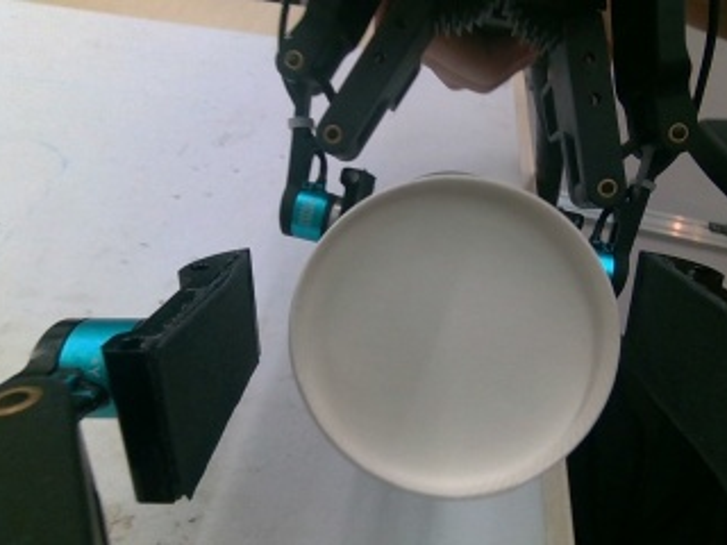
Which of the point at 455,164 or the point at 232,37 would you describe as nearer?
the point at 455,164

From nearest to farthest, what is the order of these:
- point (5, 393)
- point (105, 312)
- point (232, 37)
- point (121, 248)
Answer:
point (5, 393) < point (105, 312) < point (121, 248) < point (232, 37)

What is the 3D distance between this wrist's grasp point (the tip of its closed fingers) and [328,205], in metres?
0.047

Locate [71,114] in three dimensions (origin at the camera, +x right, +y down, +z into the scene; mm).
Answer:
(-211, -115, 372)

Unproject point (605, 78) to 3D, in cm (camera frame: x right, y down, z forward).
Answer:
(6.2, -5.0, 12.2)

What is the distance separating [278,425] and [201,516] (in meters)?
0.046

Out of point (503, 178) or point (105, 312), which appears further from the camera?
point (503, 178)

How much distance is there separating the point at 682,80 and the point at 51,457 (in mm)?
154

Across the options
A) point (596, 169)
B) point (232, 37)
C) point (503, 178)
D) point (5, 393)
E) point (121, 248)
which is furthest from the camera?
point (232, 37)

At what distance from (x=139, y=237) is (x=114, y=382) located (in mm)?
252

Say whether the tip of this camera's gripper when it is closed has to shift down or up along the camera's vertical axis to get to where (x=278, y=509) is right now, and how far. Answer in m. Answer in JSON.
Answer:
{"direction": "down", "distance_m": 0.091}

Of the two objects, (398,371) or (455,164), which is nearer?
(398,371)

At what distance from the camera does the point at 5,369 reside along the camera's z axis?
24.4 centimetres

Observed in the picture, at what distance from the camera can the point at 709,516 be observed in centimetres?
28.1

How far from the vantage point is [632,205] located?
0.131 metres

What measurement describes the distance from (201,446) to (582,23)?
5.09 inches

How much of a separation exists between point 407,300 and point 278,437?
0.161 metres

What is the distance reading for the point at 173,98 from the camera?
0.390 meters

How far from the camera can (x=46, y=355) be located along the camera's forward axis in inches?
3.08

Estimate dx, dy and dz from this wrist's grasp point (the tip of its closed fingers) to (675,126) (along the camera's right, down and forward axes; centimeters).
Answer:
(6.7, -4.7, 1.4)

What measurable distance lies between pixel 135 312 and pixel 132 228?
0.063 metres

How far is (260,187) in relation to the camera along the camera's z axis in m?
0.329

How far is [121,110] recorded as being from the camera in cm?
37.9

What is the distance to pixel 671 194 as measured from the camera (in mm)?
1184

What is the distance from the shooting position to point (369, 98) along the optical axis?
5.19 inches

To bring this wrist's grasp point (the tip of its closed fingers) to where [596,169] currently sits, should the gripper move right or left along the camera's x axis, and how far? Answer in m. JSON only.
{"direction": "right", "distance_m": 0.045}

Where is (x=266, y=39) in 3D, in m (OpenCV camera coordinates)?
(-0.088, -0.215, 0.460)
